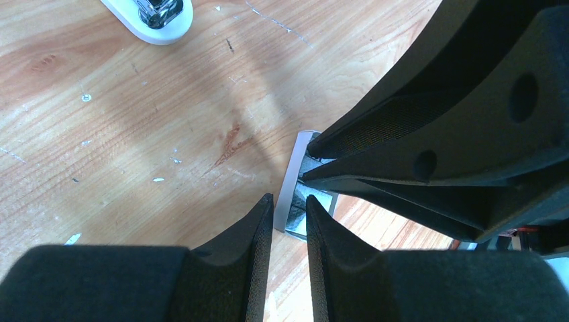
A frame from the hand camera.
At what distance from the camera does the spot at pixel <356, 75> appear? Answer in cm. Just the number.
18.8
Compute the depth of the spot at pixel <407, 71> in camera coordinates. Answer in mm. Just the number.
93
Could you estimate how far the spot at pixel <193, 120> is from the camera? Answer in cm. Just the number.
13.0
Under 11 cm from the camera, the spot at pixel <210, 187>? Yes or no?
No
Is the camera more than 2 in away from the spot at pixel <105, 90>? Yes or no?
Yes
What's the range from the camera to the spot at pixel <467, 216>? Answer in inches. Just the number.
4.0
